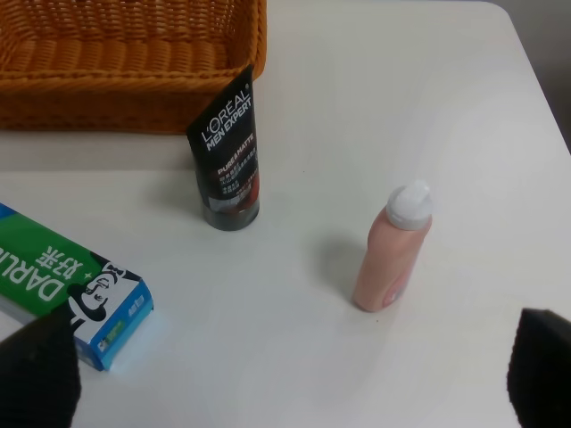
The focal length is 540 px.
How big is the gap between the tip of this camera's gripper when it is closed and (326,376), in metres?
0.276

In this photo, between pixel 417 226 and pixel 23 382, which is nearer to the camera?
pixel 23 382

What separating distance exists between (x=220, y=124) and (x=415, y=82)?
0.286m

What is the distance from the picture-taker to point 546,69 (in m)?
0.894

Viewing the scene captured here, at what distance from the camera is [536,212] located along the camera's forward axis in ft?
1.572

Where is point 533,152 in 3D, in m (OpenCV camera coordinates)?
(0.234, -0.059, 0.523)

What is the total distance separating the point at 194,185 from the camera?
478 mm

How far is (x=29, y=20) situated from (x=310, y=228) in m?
0.369

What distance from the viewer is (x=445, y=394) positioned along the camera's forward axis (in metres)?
0.378

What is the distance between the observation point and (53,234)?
0.395 meters

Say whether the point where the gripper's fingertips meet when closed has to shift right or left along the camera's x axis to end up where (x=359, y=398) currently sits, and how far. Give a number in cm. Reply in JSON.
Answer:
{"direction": "right", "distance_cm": 4.7}

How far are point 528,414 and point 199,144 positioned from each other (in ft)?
0.915

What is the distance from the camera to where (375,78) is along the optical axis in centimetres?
57.7

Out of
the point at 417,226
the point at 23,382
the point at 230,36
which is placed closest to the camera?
the point at 23,382

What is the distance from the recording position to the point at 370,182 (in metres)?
0.490

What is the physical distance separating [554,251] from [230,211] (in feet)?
0.885

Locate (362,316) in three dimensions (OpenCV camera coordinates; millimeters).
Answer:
(56, 78, 410)

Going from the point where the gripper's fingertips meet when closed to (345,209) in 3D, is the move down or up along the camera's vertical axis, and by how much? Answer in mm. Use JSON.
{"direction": "up", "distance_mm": 34}

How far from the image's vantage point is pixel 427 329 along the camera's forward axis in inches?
16.01

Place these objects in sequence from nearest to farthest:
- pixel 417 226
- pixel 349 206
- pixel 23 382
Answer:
pixel 23 382
pixel 417 226
pixel 349 206

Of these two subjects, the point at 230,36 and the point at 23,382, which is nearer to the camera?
the point at 23,382

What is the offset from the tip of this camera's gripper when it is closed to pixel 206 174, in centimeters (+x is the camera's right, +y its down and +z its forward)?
(-6.0, -5.8, 26.5)

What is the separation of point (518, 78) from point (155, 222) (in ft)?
1.349

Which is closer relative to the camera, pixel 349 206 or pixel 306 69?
pixel 349 206

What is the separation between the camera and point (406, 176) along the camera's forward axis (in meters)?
0.497

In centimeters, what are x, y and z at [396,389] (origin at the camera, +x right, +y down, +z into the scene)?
(7.5, 12.1, 37.9)

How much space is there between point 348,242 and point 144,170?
19.2 centimetres
